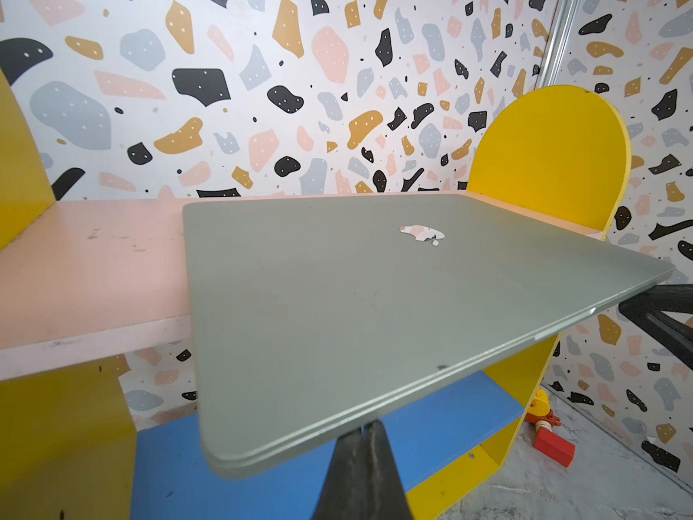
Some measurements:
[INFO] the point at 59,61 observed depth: 0.29m
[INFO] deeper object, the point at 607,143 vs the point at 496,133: The point at 496,133
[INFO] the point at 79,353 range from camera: 0.12m
